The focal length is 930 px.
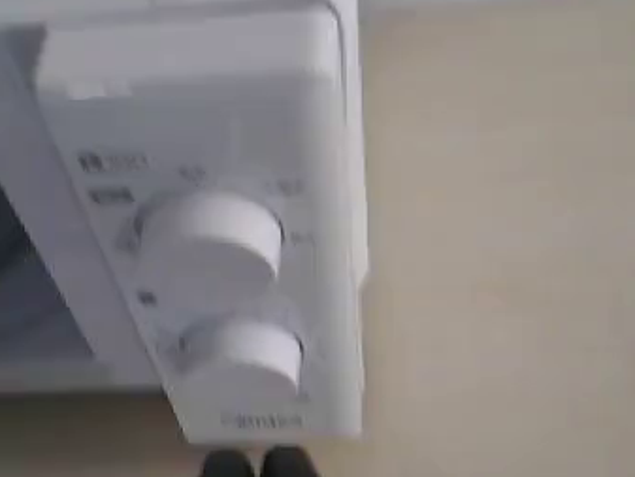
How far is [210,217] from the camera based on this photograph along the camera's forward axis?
10.61 inches

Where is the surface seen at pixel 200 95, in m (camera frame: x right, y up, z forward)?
(-0.031, 0.037, 0.243)

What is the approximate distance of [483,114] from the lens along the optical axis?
0.580 meters

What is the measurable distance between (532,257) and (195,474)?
0.212m

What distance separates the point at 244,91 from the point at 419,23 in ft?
1.383

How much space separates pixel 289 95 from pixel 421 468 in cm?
24.7

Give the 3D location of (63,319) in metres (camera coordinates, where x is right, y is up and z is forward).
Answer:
(-0.122, -0.039, 0.440)

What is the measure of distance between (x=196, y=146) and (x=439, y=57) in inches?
15.31

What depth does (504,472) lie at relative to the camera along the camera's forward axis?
431mm

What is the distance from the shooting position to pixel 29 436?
1.524ft

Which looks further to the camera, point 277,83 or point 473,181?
point 473,181

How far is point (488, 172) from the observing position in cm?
54.9

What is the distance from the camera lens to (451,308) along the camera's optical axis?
49.1cm

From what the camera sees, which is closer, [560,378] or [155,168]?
[155,168]

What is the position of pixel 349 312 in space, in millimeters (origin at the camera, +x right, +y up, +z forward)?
(11, -26, 332)

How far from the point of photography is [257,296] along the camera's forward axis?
0.319m

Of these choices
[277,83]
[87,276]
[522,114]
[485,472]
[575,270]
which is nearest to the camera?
[277,83]

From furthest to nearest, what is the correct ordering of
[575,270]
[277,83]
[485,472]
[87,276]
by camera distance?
[575,270] → [485,472] → [87,276] → [277,83]

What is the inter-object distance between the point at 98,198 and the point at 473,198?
0.305 meters

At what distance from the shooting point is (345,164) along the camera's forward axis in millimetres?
271

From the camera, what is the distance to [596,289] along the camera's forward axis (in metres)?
0.490

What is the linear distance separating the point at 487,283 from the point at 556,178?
0.085 metres

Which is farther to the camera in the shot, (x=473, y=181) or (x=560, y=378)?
(x=473, y=181)
